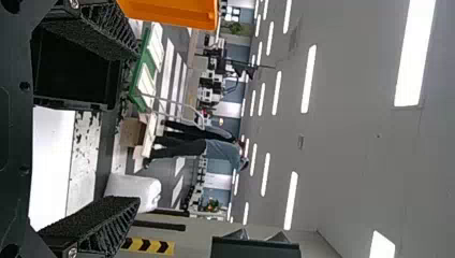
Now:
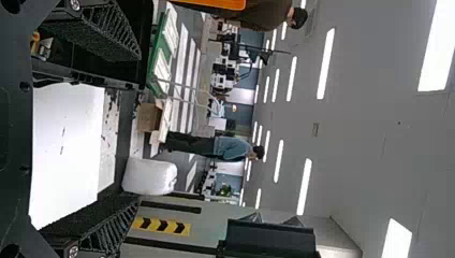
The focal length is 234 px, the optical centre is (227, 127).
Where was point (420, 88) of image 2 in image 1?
[396, 103]
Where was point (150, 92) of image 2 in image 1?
[134, 107]
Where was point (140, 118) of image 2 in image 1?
[122, 133]
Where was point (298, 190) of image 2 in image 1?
[285, 204]
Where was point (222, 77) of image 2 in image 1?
[209, 91]
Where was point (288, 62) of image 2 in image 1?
[273, 77]
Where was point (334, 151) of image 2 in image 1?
[318, 163]
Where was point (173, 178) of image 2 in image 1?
[156, 195]
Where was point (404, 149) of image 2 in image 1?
[384, 162]
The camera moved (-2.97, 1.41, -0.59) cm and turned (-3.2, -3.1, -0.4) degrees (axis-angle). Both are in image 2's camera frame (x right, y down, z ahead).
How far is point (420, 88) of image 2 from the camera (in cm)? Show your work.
Same point in image 1: (396, 103)
Lens distortion: small
Without the rotation = (396, 103) rotated by (3.2, 3.1, 0.4) degrees = (418, 90)
Parallax in x = 418 - 420 = -2 px, too small to triangulate
Depth: about 202.3 cm
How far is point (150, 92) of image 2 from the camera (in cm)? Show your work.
Same point in image 1: (134, 107)
Lens distortion: small
Without the rotation = (134, 107) rotated by (3.2, 3.1, 0.4) degrees = (148, 94)
Parallax in x = 148 - 150 = -2 px, too small to triangulate
Depth: about 301.0 cm
